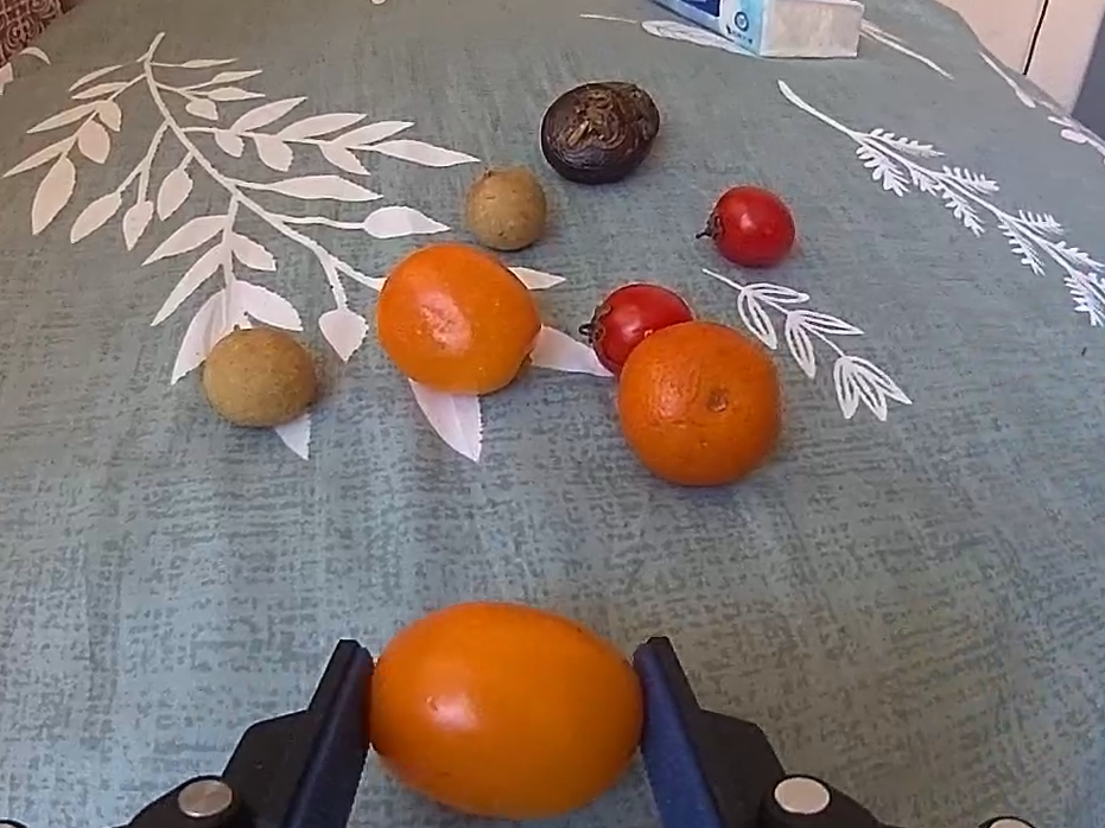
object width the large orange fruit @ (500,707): 41 mm.
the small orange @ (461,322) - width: 40 mm.
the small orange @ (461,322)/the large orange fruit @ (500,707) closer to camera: The large orange fruit.
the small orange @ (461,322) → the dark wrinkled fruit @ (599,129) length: 121 mm.
